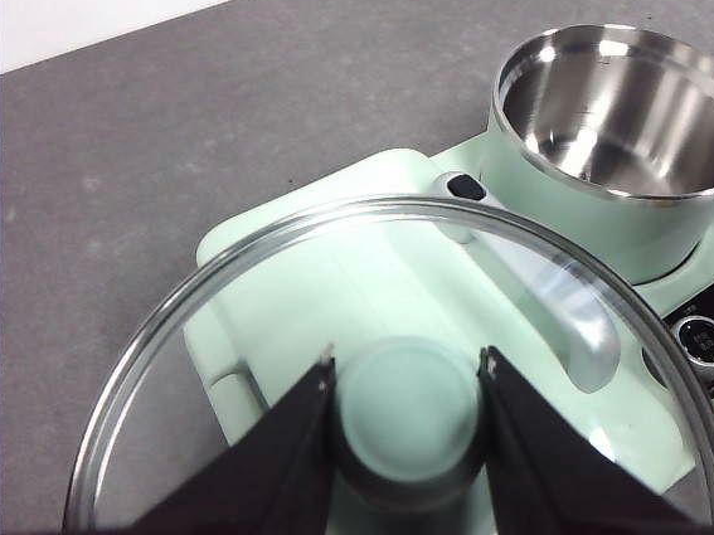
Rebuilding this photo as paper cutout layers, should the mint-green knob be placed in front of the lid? yes
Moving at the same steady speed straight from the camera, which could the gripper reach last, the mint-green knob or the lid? the lid
